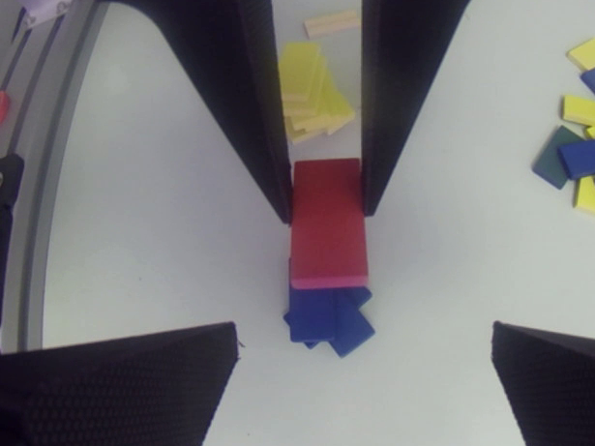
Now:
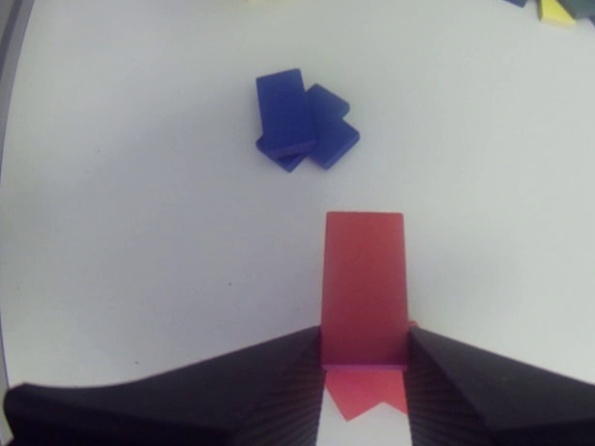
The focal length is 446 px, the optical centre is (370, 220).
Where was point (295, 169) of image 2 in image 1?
[315, 347]
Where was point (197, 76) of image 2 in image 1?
[236, 227]
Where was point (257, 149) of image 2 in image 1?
[284, 322]
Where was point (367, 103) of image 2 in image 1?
[388, 291]
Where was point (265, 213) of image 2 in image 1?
[284, 383]
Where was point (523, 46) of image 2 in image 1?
[550, 240]
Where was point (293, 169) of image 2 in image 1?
[313, 346]
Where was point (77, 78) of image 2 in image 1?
[122, 190]
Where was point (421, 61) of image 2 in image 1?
[447, 251]
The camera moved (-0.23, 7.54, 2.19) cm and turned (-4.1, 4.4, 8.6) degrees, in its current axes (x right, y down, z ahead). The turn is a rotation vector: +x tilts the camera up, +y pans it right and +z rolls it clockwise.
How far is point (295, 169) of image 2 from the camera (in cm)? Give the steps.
Same point in image 1: (315, 347)
Lens distortion: small
Corrected for the turn = (315, 347) rotated by (4.1, -4.4, -8.6) degrees = (298, 324)
Disparity in y = 324 - 169 = 155 px
Pixels from centre = 324 - 220 = 104 px
Depth = (focal length * move down - pixels from centre * move ahead) / disparity = (446 * 7.54 - 104 * 2.19) / 155 = (3362.84 - 227.76) / 155 = 3135.08 / 155 = 20.2 cm
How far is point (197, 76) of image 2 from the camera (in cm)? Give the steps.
Same point in image 1: (236, 227)
Lens distortion: too large to triangulate
Depth by eye ~ 21.4 cm
